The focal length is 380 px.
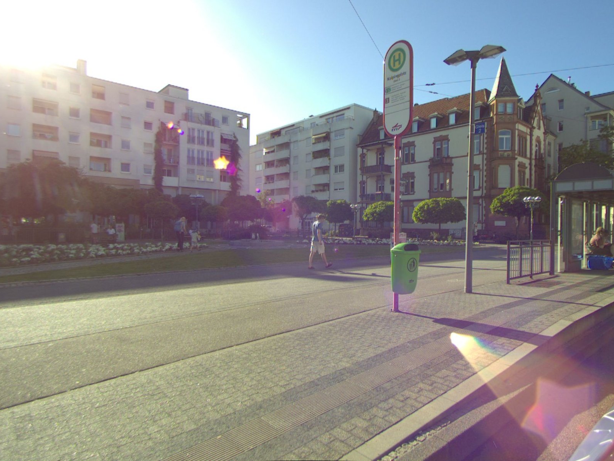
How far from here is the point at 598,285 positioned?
25.3 ft

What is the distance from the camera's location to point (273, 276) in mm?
11127

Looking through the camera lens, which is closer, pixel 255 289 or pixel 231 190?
pixel 255 289

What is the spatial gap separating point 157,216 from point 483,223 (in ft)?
115

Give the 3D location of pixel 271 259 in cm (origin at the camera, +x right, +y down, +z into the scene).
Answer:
(-142, 113, 1531)

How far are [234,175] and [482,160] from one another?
113ft

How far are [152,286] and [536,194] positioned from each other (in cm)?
3360

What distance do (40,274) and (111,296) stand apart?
3797mm

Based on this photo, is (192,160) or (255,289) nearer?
(255,289)

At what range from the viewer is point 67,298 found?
7.81 m

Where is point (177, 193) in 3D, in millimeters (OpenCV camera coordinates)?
(-16200, -4419, 47689)

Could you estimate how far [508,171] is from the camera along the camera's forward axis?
139ft

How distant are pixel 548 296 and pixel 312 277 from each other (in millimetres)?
5764

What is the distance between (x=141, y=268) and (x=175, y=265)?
3.72ft

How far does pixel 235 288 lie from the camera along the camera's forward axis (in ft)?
28.5

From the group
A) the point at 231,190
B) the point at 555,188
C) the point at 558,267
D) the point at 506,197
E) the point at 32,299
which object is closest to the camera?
the point at 32,299

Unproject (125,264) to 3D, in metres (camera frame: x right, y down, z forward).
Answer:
(-6.17, 1.11, 13.00)

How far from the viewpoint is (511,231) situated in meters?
36.8

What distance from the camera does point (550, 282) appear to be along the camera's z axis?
27.5 ft

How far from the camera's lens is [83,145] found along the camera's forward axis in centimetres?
4556

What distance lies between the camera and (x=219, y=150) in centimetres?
5638

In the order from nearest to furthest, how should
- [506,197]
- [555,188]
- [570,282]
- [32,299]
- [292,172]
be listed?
[32,299] → [570,282] → [555,188] → [506,197] → [292,172]

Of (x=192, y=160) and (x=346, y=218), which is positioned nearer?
(x=346, y=218)
